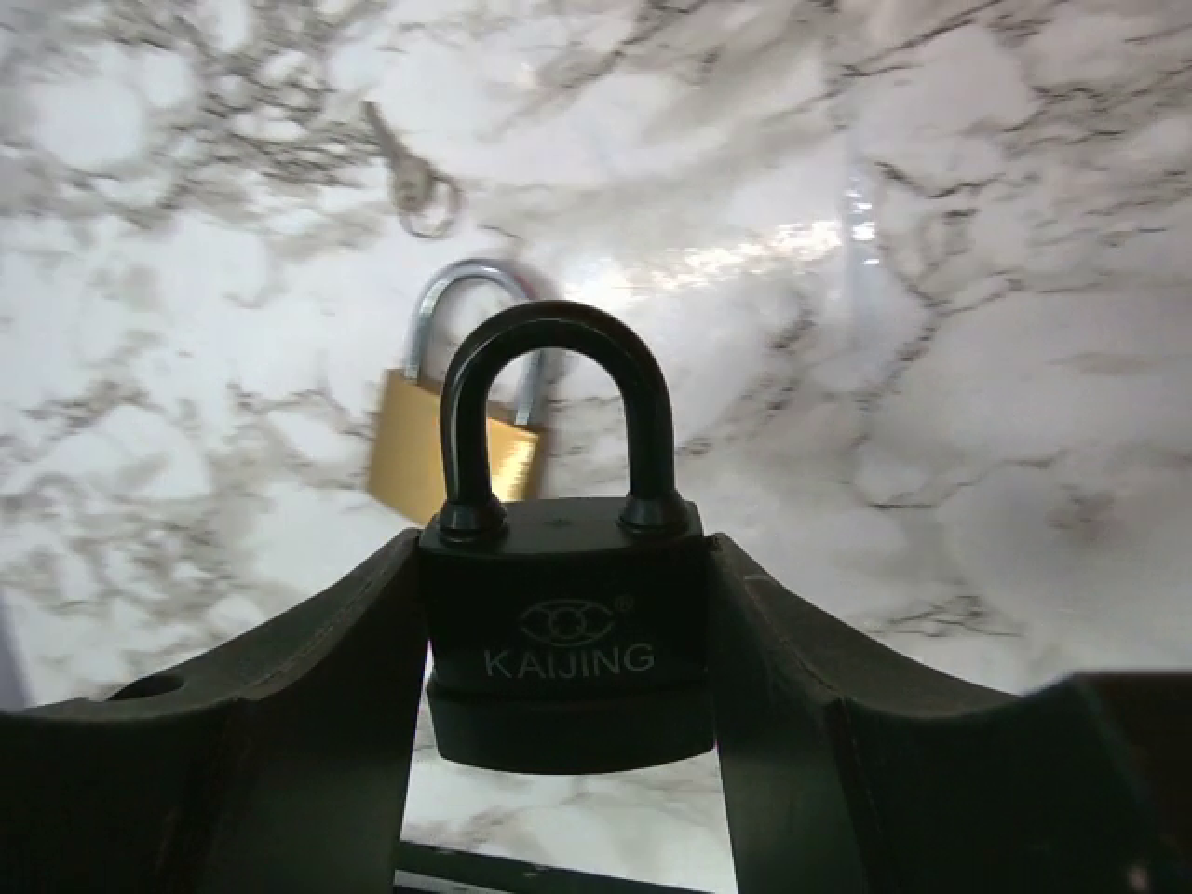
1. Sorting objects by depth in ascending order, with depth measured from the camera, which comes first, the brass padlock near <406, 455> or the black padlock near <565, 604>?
The black padlock
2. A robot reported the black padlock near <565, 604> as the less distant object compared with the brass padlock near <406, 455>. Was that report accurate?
Yes
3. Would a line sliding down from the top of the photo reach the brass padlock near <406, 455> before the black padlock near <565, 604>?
Yes
